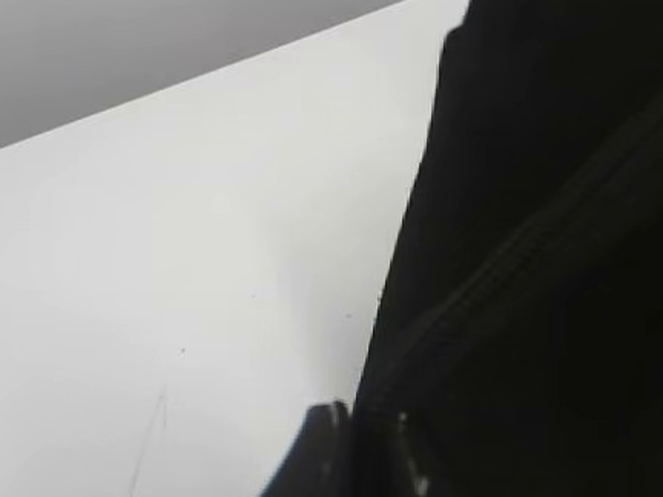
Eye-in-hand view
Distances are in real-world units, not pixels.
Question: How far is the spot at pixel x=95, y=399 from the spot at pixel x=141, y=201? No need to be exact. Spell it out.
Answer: Eleven centimetres.

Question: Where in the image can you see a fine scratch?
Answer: x=148, y=439

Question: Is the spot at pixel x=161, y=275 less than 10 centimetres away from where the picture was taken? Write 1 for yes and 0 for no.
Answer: 0

